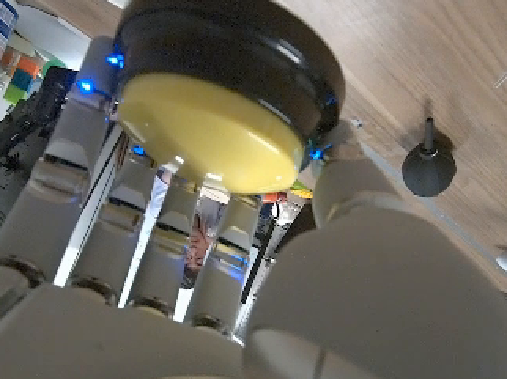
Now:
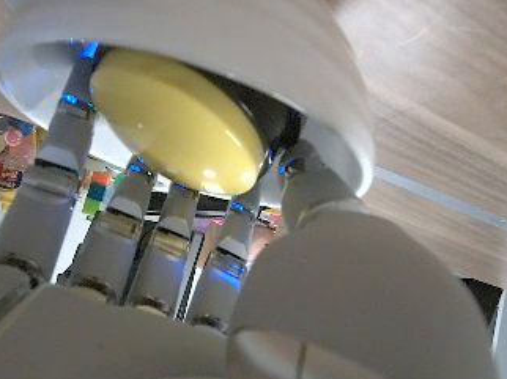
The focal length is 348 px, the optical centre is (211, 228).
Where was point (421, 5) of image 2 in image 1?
out of view
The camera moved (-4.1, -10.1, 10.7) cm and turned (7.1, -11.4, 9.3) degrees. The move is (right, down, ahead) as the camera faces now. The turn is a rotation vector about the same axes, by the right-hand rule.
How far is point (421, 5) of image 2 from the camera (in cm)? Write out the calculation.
Match in image 1: out of view, so can't triangulate
Estimated depth ≈ 12.2 cm
